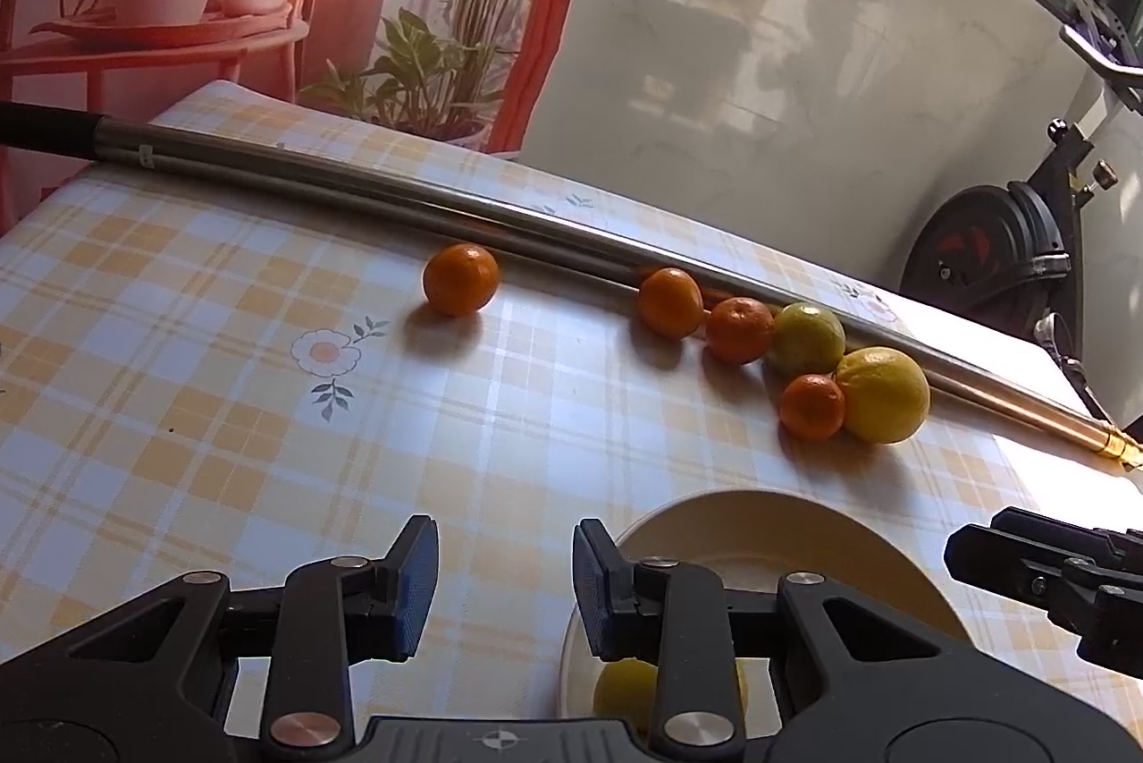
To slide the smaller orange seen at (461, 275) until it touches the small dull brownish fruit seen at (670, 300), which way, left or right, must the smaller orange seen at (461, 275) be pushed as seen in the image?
Right.

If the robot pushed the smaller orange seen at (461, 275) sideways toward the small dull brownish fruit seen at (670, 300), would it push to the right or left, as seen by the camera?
Right.

